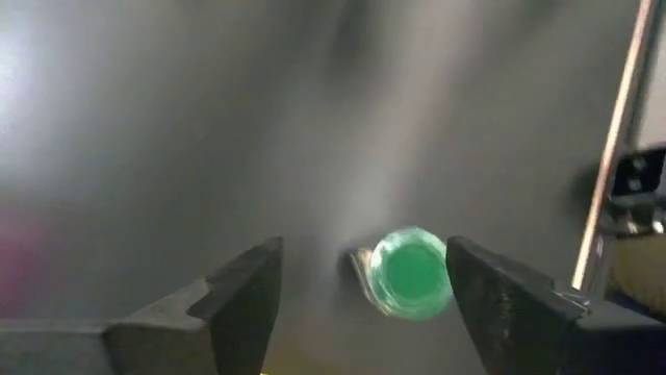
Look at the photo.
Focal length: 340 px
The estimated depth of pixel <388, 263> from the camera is 6.7 inches.
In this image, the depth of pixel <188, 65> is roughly 11.6 inches.
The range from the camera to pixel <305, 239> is 10.8 inches.
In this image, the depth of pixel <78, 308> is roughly 10.2 inches.
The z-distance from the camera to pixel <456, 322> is 10.6 inches.
